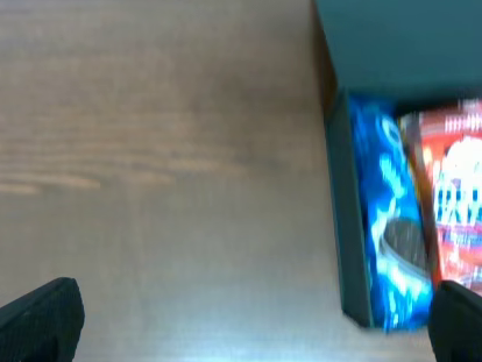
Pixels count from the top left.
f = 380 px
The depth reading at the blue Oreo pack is 25.8 cm.
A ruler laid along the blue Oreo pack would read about 16.4 cm.
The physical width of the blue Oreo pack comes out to 3.7 cm.
